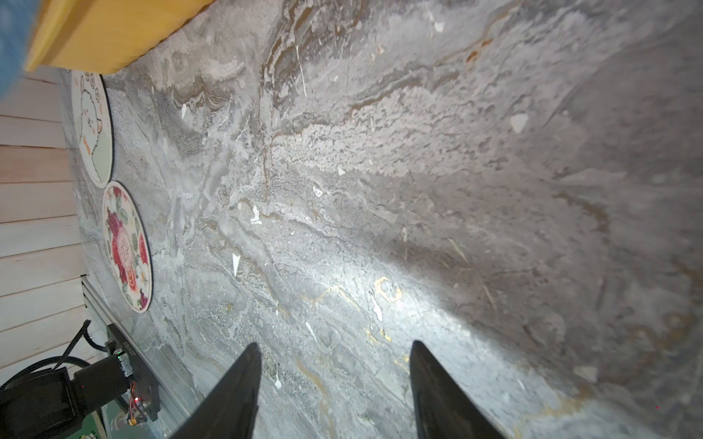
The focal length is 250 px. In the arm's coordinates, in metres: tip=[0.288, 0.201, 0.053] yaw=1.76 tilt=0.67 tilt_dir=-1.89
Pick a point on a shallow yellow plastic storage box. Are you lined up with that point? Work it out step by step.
Shallow yellow plastic storage box: at (93, 35)
Going straight down, the gripper lands at: (385, 309)
Offset right in the image ≈ -0.217 m
Offset up in the image ≈ 0.159 m
Image right, in the arm's axes = (cos(yaw), sin(yaw)) = (cos(1.76), sin(1.76)) = (-0.188, 0.982)
Image up, in the arm's axes = (-sin(yaw), cos(yaw)) = (-0.982, -0.188)
Move = offset right * image right + offset up * image up = -0.217 * (-0.188, 0.982) + 0.159 * (-0.982, -0.188) = (-0.115, -0.243) m
Target = tip + move = (0.288, 0.201) + (-0.115, -0.243) = (0.173, -0.042) m
Length of the move = sqrt((-0.115)^2 + (-0.243)^2) = 0.269 m
Lined up (within 0.02 m)? 0.269 >= 0.02, so no
